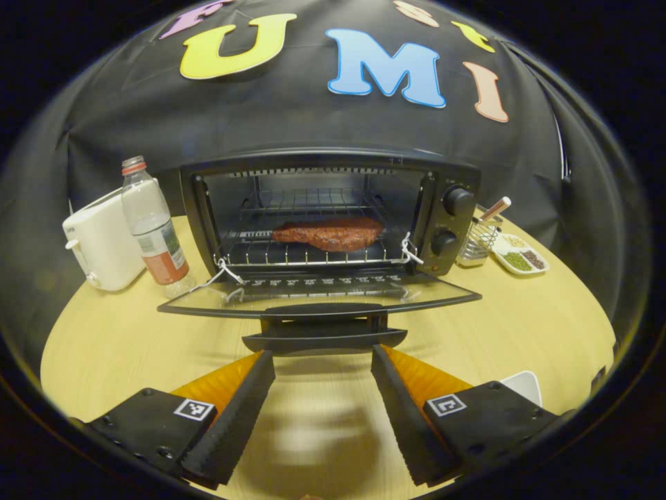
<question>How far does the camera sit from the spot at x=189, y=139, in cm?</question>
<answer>42.9 cm.</answer>
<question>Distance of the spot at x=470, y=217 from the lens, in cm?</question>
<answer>26.1 cm or so.</answer>
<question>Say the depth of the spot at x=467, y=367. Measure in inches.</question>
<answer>The camera is 7.5 in from the spot at x=467, y=367.</answer>
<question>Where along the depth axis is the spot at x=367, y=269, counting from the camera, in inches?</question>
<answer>12.5 in.</answer>
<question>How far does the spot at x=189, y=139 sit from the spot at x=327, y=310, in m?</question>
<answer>I'd say 0.607 m.</answer>
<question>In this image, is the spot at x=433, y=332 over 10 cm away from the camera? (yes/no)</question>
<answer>yes</answer>
